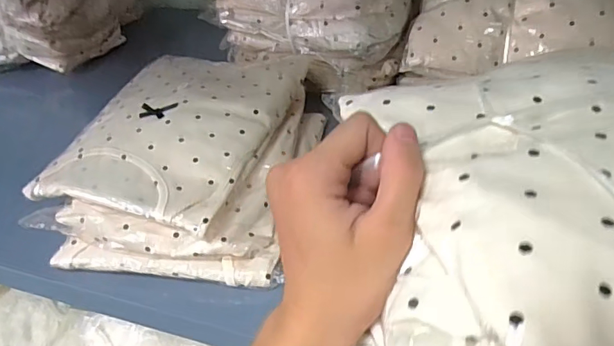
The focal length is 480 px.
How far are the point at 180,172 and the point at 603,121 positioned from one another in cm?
33.0

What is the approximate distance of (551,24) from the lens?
1.627 ft

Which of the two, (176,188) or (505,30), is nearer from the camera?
(176,188)

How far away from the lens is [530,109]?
251 mm

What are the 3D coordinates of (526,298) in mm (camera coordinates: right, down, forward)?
(76, 43, 168)

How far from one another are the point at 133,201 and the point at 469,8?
0.408 metres

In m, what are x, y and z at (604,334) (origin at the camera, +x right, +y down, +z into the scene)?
(0.100, 0.054, 0.162)

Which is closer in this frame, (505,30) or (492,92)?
(492,92)

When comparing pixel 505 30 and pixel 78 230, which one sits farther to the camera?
pixel 505 30

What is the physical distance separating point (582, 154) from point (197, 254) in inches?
12.02

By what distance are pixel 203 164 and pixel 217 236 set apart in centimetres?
7.4

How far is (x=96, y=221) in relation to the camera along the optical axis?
42.8 cm

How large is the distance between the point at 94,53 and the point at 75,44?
4.3 cm

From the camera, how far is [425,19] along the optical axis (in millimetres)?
562

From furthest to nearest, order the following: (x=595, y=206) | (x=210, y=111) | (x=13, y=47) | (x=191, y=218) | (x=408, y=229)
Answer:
(x=13, y=47), (x=210, y=111), (x=191, y=218), (x=408, y=229), (x=595, y=206)

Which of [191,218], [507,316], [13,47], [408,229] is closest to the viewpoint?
[507,316]

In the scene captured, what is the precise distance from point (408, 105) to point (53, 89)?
68.7cm

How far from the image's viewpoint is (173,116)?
0.483 meters

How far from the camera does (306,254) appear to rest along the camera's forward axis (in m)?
0.236

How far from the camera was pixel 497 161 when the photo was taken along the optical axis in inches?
8.64

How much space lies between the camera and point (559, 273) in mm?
172

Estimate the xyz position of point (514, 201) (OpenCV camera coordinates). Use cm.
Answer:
(8.5, 1.2, 19.7)

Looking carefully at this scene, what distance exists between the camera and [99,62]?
31.91 inches
